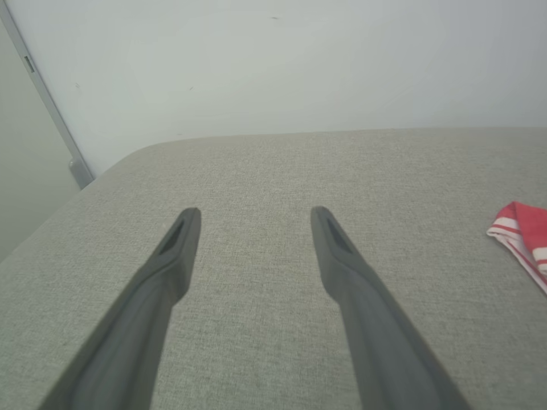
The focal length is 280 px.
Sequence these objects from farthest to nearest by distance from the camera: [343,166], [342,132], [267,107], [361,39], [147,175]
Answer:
[267,107] → [361,39] → [342,132] → [147,175] → [343,166]

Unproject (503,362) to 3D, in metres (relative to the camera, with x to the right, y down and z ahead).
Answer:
(0.135, 0.093, 0.160)

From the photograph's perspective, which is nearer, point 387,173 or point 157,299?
point 157,299

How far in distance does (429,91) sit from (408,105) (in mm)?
45

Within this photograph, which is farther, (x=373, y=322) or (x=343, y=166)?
(x=343, y=166)

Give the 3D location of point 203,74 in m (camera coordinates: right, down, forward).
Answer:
(-0.158, -0.297, 0.615)

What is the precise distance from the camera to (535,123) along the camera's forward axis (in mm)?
567

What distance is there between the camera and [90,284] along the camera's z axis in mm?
241

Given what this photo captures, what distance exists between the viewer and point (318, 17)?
0.516m

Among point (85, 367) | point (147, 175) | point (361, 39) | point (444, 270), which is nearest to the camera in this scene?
point (85, 367)

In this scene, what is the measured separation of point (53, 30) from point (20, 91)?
6.58 inches

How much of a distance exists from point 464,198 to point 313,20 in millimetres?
446

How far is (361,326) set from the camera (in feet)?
0.218

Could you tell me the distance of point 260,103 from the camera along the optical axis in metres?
0.635

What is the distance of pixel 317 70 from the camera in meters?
0.574

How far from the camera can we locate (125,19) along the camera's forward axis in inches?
22.25

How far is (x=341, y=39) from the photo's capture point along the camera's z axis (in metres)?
0.531

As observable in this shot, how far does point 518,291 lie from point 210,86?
2.083 feet

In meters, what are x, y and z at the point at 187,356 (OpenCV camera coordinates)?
(-0.057, 0.101, 0.184)

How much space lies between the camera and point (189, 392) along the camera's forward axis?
6.67 inches

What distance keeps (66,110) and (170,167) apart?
56.5 cm

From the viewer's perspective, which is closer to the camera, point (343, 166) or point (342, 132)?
point (343, 166)

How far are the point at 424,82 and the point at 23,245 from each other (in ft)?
2.351
